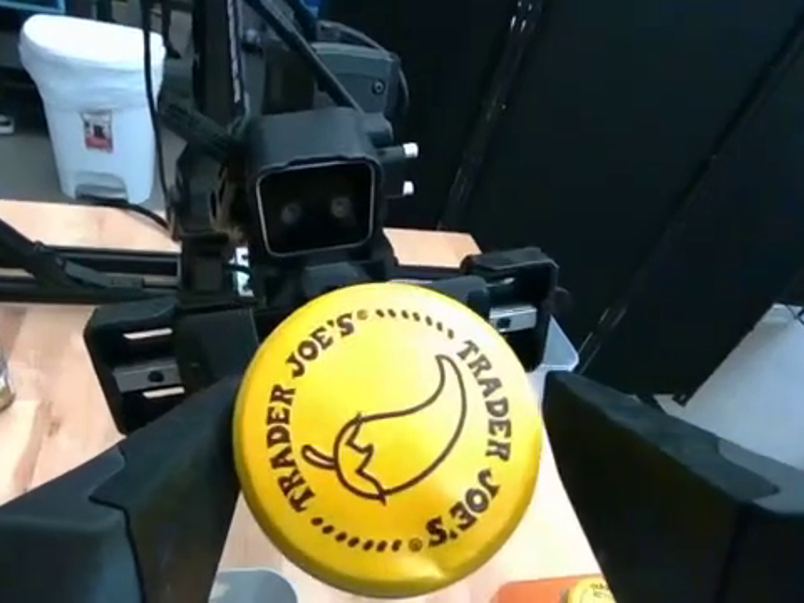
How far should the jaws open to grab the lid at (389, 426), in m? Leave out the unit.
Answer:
0.047
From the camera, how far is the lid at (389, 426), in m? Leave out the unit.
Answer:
0.081
